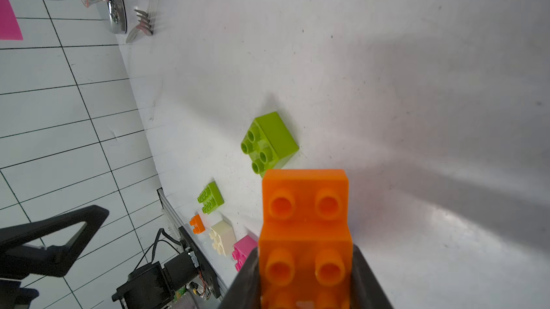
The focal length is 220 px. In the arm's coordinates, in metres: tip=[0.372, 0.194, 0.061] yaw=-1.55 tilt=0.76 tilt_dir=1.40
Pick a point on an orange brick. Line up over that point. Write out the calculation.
Orange brick: pixel (306, 209)
Spot straight below the gripper: (361, 208)
Offset right in the picture ≈ 0.002 m
Offset up in the picture ≈ 0.026 m
Picture right, in the arm's axes = (cos(yaw), sin(yaw)) = (cos(-1.55), sin(-1.55)) = (0.021, -1.000)
Picture up, in the arm's axes = (-sin(yaw), cos(yaw)) = (1.000, 0.021)
Move = offset right · picture right + offset up · picture up = 0.002 · (0.021, -1.000) + 0.026 · (1.000, 0.021) = (0.026, -0.001) m
Target = tip + move = (0.372, 0.194) + (0.026, -0.001) = (0.398, 0.193) m
Length of the move = √(0.026² + (-0.001)²) = 0.026 m
Lined up to begin with (within 0.02 m)? 0.026 ≥ 0.02, so no
